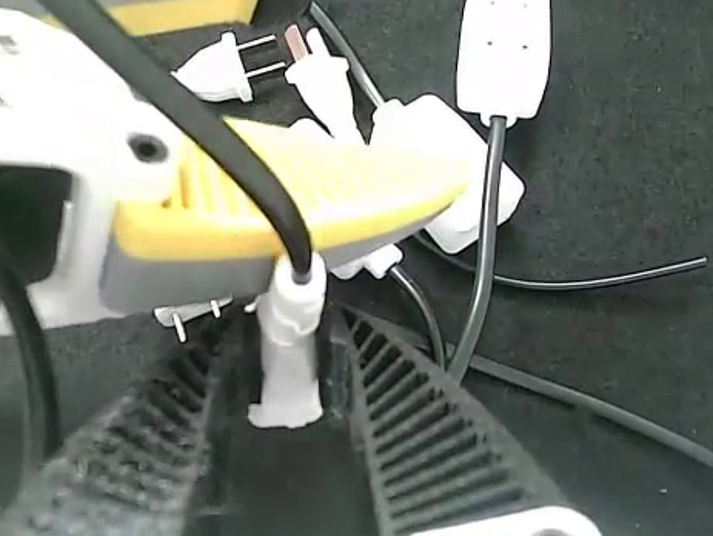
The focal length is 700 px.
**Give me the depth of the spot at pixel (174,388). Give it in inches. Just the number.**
4.0

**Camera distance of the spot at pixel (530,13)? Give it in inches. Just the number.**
9.5

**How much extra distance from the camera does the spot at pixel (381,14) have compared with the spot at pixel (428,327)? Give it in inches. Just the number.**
1.7

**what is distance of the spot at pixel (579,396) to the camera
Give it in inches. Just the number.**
8.5

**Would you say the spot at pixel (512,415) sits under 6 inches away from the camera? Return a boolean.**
False

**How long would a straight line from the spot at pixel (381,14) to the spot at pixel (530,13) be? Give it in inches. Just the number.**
2.2

